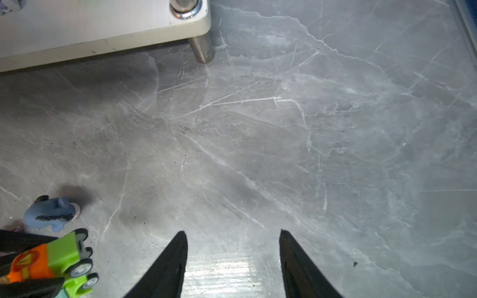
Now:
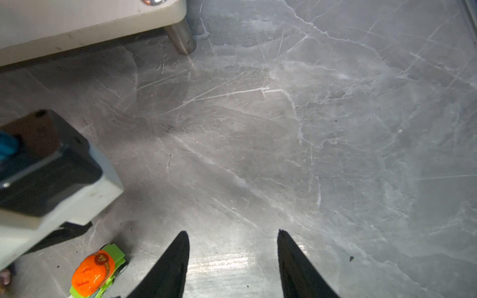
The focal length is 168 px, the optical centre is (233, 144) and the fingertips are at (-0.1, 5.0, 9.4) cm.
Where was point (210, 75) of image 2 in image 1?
[226, 83]
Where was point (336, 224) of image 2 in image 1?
[341, 229]
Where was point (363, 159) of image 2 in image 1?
[368, 169]
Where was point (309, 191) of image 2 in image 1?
[315, 196]
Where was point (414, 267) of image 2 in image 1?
[416, 276]
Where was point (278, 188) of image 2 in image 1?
[286, 191]
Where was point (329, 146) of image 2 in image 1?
[336, 155]
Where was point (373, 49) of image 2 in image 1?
[379, 67]
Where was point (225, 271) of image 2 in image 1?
[233, 269]
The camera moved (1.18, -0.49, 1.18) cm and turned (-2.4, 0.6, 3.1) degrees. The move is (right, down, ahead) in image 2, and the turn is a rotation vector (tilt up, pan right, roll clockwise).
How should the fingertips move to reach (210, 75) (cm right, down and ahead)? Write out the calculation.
In image 1: (226, 83)
Lens distortion: small
With the camera's turn undone = (226, 83) rotated by (2.4, -0.6, -3.1) degrees = (221, 75)
Disparity in x = 221 − 210 = 11 px
Pixels from centre = 221 − 233 = -12 px
Depth = (focal length × move right − pixels from centre × move ahead) / disparity = (168 × 1.18 − (-12) × 1.18) / 11 = (198.24 − (-14.16)) / 11 = 212.4 / 11 = 19.3 cm
Right of the camera ≈ -2.6 cm
Down from the camera ≈ -7.4 cm
Offset = (right, down, depth) − fingertips = (-2.6, -7.4, 19.3) − (-0.1, 5.0, 9.4) = (-2.5, -12.4, 9.9) cm
Between the fingers? no
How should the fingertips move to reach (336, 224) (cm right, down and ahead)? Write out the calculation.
In image 1: (341, 229)
Lens distortion: small
With the camera's turn undone = (341, 229) rotated by (2.4, -0.6, -3.1) degrees = (341, 214)
Disparity in y = 214 − 224 = -10 px
Pixels from centre = 214 − 144 = 70 px
Depth = (focal length × move down − pixels from centre × move ahead) / disparity = (168 × (-0.49) − 70 × 1.18) / (-10) = (-82.32 − 82.6) / (-10) = -164.92 / (-10) = 16.5 cm
Right of the camera ≈ 10.3 cm
Down from the camera ≈ 7.4 cm
Offset = (right, down, depth) − fingertips = (10.3, 7.4, 16.5) − (-0.1, 5.0, 9.4) = (10.4, 2.4, 7.1) cm
Between the fingers? no
